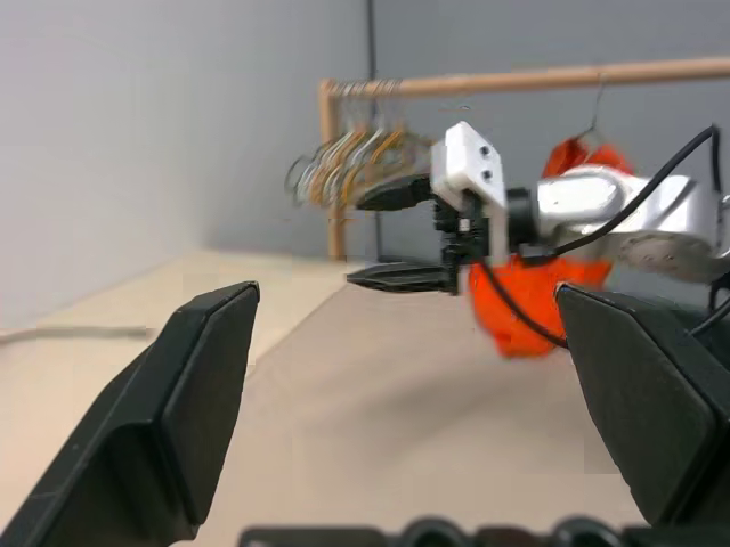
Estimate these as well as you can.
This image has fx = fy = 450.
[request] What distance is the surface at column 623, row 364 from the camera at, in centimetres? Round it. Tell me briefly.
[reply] The surface at column 623, row 364 is at a depth of 8 cm.
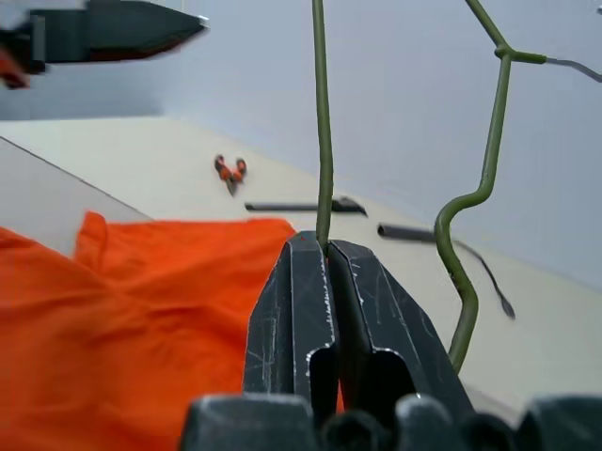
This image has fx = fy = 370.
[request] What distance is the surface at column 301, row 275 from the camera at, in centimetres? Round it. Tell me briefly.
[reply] The surface at column 301, row 275 is at a depth of 7 cm.
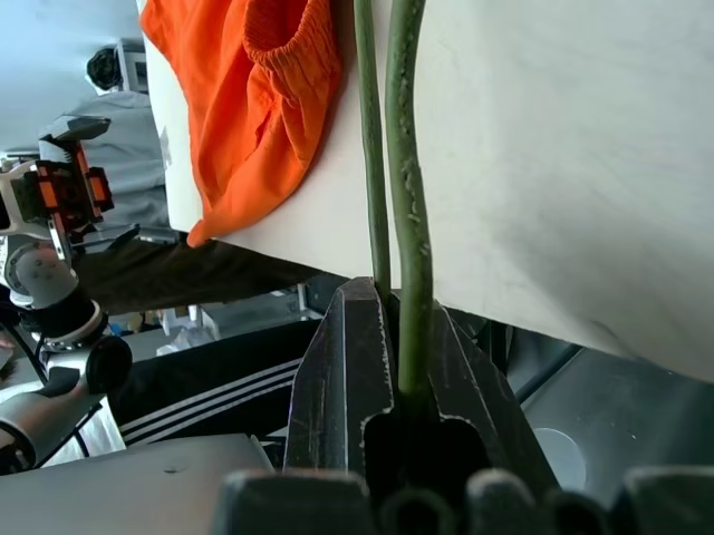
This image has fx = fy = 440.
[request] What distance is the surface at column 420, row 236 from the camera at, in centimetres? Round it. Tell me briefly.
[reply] The surface at column 420, row 236 is at a depth of 6 cm.
